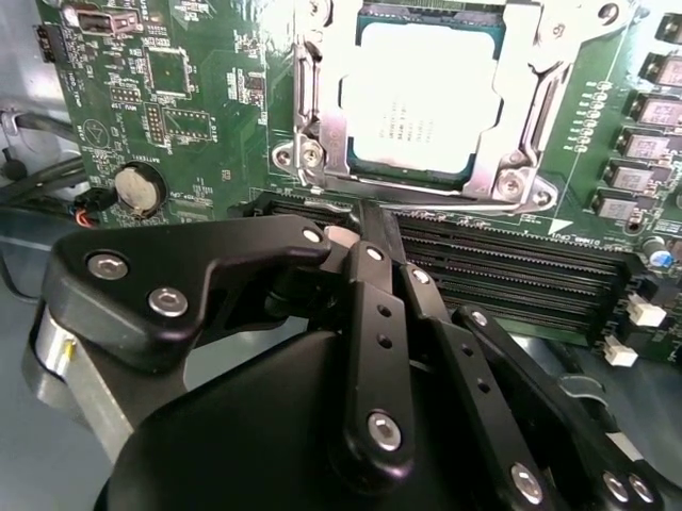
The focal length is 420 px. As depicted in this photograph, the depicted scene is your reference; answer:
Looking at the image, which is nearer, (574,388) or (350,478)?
(350,478)

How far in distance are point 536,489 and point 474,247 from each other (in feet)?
0.346

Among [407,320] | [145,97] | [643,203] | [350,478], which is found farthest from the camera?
[145,97]

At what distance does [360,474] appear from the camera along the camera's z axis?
0.060 m

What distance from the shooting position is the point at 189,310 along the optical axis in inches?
2.92

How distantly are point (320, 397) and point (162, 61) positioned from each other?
13.9cm

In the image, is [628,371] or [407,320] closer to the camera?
[407,320]

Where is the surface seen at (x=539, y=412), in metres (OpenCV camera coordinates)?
(0.047, 0.038, 0.099)

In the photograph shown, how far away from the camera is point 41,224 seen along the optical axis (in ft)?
0.755

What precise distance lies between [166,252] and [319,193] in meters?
0.086

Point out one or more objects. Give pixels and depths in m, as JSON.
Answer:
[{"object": "cpu", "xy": [420, 101], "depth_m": 0.132}]

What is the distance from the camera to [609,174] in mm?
135

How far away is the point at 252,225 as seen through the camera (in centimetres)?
10.6

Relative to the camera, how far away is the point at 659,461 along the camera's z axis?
13.6 cm

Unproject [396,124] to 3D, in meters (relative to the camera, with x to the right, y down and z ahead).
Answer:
(0.019, -0.042, 0.138)

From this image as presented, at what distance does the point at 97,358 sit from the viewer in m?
0.069

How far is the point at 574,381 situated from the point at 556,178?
0.261 feet

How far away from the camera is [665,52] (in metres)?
0.116
